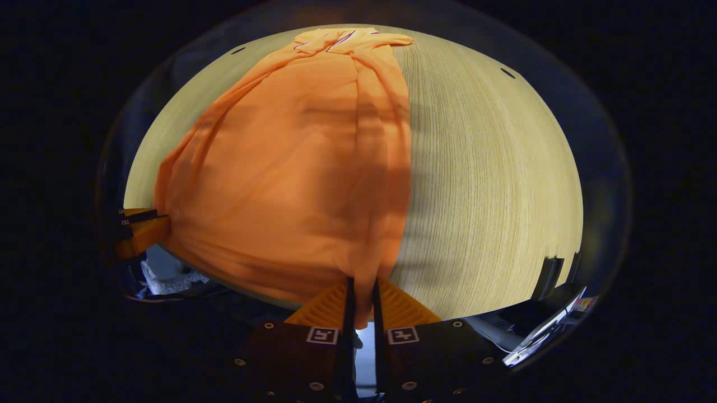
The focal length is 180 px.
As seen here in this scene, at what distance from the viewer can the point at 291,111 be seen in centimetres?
14.8

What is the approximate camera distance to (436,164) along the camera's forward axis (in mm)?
154

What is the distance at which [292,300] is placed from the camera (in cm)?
13.1

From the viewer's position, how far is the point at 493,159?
157mm

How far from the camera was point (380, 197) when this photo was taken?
5.38 inches

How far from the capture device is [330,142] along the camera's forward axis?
0.144m

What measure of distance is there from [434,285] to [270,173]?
0.613 ft

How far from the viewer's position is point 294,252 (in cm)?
13.2

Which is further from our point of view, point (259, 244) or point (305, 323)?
point (259, 244)

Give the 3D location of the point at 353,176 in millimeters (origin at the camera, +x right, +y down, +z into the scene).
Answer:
(-5, -27, 140)

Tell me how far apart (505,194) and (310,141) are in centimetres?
21.4

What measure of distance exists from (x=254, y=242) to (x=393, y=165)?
0.141 meters

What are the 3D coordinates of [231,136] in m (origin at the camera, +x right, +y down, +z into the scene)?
(-0.139, -0.086, 0.142)

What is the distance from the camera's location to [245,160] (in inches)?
5.49

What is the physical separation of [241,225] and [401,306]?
146 mm

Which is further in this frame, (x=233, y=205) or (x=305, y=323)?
(x=233, y=205)

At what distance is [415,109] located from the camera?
0.523ft

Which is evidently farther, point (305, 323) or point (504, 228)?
point (504, 228)

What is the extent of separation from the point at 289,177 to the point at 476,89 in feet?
0.971

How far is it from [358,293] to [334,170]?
0.110m

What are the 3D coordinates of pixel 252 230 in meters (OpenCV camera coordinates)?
(-0.092, 0.024, 0.134)
